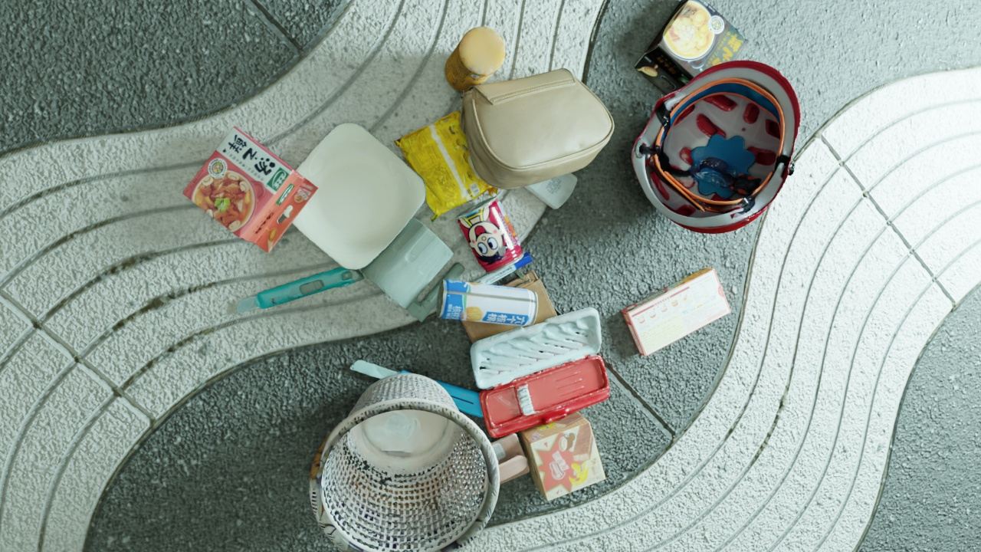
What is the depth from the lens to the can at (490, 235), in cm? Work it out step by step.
Opposite edges: (476, 208), (506, 265)
Actual size across the line of sight ≈ 9.1 cm
Size in the image = √((506 - 476)² + (265 - 208)²) = 64 px
Focal length ≈ 700 px
Distance = focal length × actual size / size in the image = 700 × 9.1 / 64 = 99.5 cm
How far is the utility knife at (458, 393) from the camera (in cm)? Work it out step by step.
Opposite edges: (352, 363), (480, 406)
Actual size across the line of sight ≈ 19.6 cm
Size in the image = √((480 - 352)² + (406 - 363)²) = 135 px
Distance = focal length × actual size / size in the image = 700 × 19.6 / 135 = 101.6 cm
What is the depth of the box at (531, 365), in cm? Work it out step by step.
Opposite edges: (474, 378), (602, 339)
Actual size across the line of sight ≈ 19.5 cm
Size in the image = √((602 - 474)² + (378 - 339)²) = 134 px
Distance = focal length × actual size / size in the image = 700 × 19.5 / 134 = 101.9 cm
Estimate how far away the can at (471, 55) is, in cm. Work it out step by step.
Opposite edges: (495, 31), (456, 90)
Actual size across the line of sight ≈ 9.4 cm
Size in the image = √((495 - 456)² + (90 - 31)²) = 71 px
Distance = focal length × actual size / size in the image = 700 × 9.4 / 71 = 92.7 cm
